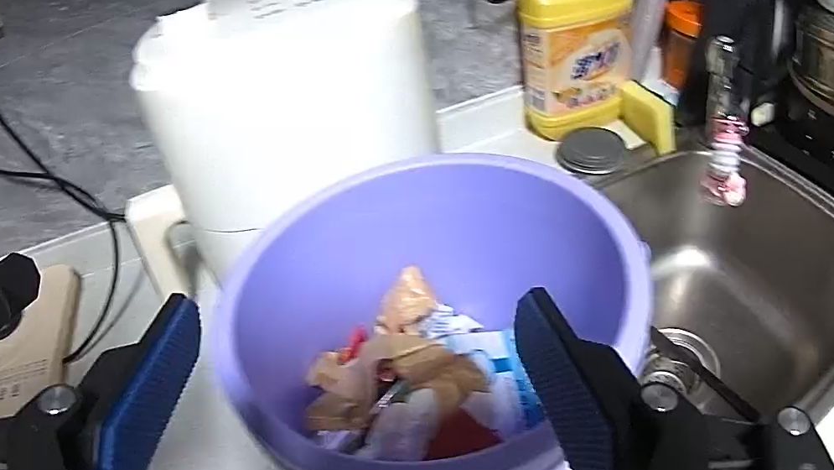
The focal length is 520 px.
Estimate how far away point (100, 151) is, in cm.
51.0
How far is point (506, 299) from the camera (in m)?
0.308
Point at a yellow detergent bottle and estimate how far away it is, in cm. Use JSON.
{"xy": [576, 1], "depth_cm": 49.8}
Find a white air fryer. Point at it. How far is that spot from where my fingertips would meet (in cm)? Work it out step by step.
Where the fingertips would meet: at (359, 300), depth ≈ 12.9 cm
White air fryer: at (278, 88), depth ≈ 29.3 cm
Ahead = object depth − fingertip depth = 29.3 − 12.9 = 16.4 cm
Right of the fingertips ≈ -4.5 cm
Down from the fingertips ≈ -7.6 cm
Distance = √(ahead² + right² + down²) = √(16.4² + (-4.5)² + (-7.6)²) = 18.6 cm
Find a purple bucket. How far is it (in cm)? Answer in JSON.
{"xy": [492, 228], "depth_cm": 29.4}
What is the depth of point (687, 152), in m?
0.506
